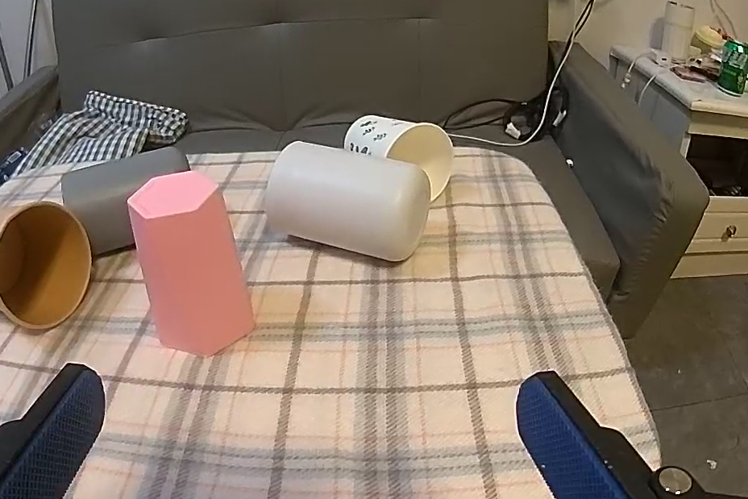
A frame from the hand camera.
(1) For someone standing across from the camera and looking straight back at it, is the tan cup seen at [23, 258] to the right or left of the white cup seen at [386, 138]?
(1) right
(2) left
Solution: 1
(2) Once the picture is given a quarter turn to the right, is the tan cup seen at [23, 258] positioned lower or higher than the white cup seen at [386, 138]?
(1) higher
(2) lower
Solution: 1
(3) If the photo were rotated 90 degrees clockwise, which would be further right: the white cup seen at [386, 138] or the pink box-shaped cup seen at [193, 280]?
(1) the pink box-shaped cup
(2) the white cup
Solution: 2
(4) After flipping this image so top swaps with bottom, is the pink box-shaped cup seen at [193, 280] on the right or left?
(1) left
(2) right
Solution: 1
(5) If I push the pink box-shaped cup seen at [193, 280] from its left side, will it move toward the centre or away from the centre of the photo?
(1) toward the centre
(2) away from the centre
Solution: 1
